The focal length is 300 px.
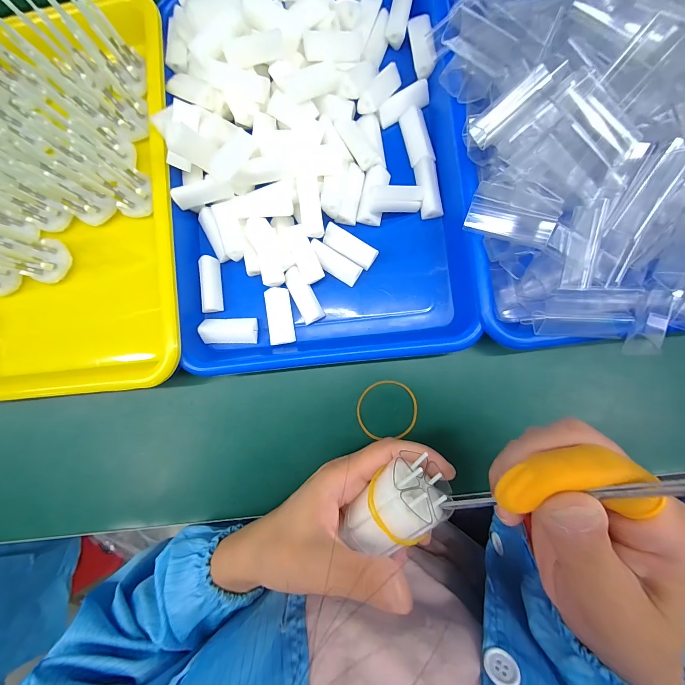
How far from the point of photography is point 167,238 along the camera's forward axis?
0.238 meters

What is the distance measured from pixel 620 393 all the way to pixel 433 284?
172mm

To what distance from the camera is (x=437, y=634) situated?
0.677 feet

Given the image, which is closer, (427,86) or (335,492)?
(335,492)

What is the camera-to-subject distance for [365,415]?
255mm

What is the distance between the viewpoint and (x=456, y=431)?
24.4cm

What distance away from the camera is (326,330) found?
0.259 meters

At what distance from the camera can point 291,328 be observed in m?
0.257

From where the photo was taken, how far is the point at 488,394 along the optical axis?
249 mm

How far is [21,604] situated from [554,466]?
3.702 ft

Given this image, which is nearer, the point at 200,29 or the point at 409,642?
the point at 409,642

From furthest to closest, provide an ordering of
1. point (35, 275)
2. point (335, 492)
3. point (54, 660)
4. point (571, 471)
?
1. point (35, 275)
2. point (54, 660)
3. point (335, 492)
4. point (571, 471)

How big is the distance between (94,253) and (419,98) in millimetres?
325

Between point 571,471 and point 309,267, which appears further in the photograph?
point 309,267

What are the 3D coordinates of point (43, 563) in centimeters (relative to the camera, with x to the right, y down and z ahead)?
(-71.0, 52.4, 72.0)

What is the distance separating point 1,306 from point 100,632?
0.290 m

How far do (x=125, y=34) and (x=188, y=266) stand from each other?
0.200 meters

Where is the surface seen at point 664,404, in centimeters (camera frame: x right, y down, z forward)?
(25.6, 5.0, 24.2)

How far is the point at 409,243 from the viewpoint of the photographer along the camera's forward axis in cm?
25.8

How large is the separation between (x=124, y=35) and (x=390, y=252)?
0.288 meters

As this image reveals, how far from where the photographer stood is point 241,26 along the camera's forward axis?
0.775 feet

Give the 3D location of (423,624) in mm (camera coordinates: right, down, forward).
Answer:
(57, 198, 213)

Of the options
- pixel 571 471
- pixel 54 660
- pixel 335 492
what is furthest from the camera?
pixel 54 660
